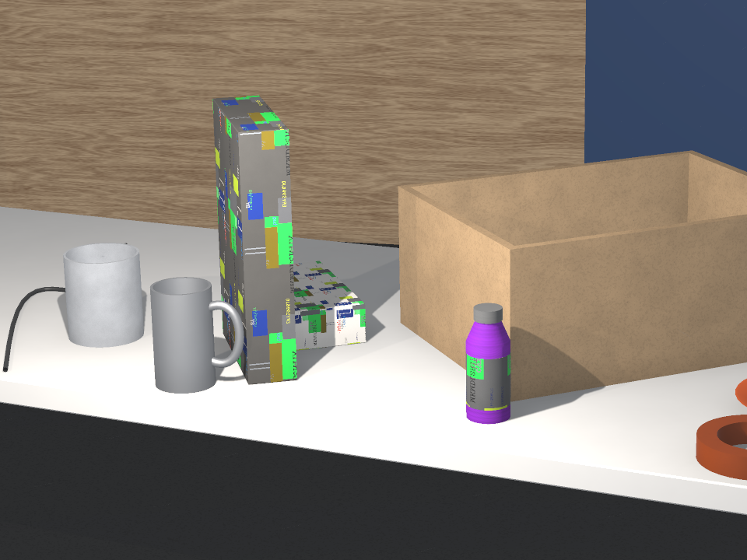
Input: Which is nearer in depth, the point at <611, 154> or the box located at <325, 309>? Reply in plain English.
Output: Between the box located at <325, 309> and the point at <611, 154>, the nearer to the camera turns out to be the box located at <325, 309>.
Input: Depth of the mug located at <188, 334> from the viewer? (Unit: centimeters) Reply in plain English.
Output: From the lens, the mug located at <188, 334> is about 215 cm away.
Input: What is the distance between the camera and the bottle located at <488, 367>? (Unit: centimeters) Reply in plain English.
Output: The bottle located at <488, 367> lies at roughly 204 cm from the camera.
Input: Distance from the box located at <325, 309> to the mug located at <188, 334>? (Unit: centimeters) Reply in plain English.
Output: distance from the mug located at <188, 334> to the box located at <325, 309> is roughly 21 cm
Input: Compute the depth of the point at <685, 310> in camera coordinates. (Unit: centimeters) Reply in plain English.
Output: In camera coordinates, the point at <685, 310> has a depth of 218 cm.
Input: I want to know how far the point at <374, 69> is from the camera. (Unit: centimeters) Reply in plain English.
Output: The estimated depth of the point at <374, 69> from the camera is 527 cm.
